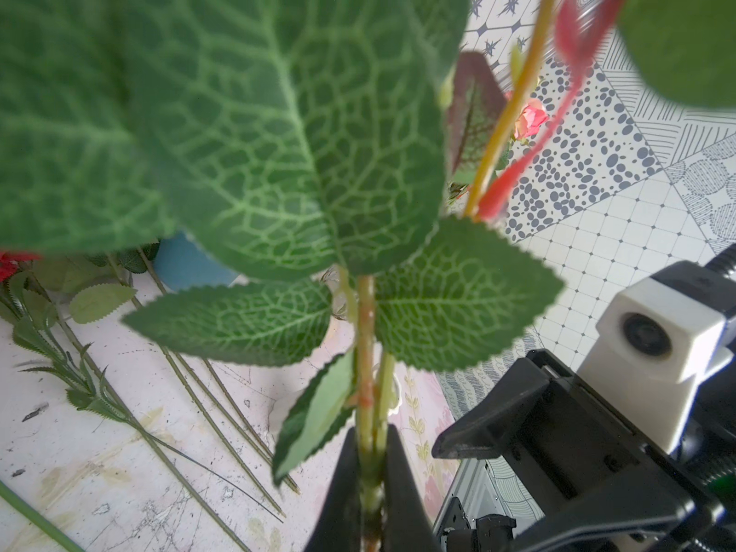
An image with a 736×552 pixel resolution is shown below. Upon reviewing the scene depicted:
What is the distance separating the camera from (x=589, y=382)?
18.6 cm

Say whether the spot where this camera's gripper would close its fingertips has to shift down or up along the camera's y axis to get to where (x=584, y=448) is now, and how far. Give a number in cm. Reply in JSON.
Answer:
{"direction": "down", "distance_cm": 3.9}

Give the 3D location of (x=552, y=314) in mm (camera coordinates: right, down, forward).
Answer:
(428, 84, 716)

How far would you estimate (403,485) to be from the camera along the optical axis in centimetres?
7.1

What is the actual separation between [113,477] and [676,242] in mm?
908

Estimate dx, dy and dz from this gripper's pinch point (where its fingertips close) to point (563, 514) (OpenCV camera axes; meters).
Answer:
(0.083, 0.047, 0.037)

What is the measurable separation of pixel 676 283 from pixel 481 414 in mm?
106

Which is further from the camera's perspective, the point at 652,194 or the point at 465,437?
the point at 652,194

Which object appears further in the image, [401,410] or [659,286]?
[401,410]

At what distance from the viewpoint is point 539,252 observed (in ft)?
2.355

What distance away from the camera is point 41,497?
246mm

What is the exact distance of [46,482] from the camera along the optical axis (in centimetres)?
25.1

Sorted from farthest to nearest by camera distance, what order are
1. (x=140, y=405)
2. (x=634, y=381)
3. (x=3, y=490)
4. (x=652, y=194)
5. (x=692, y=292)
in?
(x=652, y=194) > (x=140, y=405) > (x=3, y=490) > (x=634, y=381) > (x=692, y=292)

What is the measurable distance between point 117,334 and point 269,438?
0.682ft

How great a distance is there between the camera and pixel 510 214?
2.442 feet

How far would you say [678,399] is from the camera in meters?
0.142

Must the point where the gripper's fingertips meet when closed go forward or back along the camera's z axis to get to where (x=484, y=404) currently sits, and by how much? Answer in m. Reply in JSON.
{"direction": "forward", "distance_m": 0.077}

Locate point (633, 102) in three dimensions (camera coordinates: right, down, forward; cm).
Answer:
(53.5, -32.7, 60.7)

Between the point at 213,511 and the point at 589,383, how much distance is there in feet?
1.203

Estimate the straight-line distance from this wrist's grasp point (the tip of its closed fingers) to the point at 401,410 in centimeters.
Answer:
58.4

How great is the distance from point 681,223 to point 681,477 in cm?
65.7

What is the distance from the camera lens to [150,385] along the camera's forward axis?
1.076ft

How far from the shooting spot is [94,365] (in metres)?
0.291

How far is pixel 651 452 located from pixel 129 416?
40.0 centimetres

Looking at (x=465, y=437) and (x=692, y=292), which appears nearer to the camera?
(x=692, y=292)

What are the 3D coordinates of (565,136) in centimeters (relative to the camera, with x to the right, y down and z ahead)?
(43.8, -28.9, 67.3)

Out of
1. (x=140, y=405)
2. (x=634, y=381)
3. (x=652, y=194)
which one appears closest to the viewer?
(x=634, y=381)
